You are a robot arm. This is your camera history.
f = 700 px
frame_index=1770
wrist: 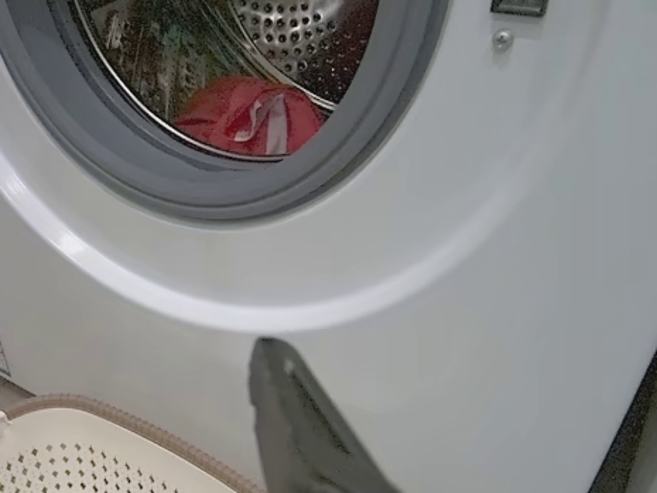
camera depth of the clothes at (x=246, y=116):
0.616 m
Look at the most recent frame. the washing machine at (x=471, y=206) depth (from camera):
0.398 m
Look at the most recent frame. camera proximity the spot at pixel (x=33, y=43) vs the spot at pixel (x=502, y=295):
the spot at pixel (x=502, y=295)
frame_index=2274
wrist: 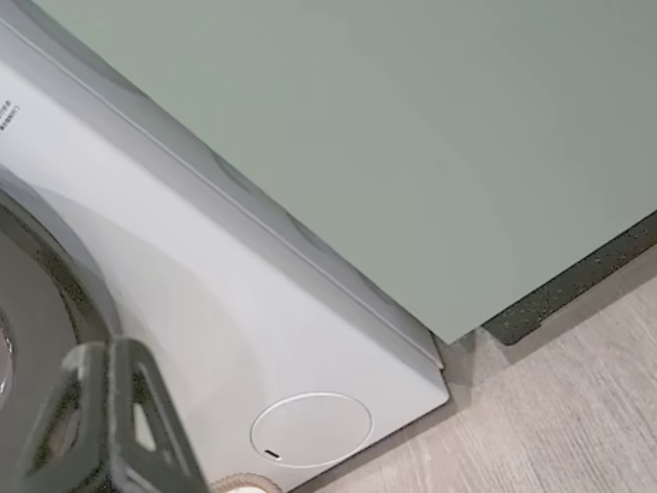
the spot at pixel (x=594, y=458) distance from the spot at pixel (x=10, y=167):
0.495 m
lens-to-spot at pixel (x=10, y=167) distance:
0.445 m
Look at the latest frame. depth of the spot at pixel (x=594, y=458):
0.613 m
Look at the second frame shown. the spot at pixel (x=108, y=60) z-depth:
0.428 m
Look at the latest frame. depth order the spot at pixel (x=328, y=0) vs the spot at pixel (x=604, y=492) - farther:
the spot at pixel (x=604, y=492)
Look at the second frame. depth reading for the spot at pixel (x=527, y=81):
0.512 m
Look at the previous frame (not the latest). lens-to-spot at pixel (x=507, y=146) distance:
0.376 m
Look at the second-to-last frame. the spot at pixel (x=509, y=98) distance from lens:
0.367 m
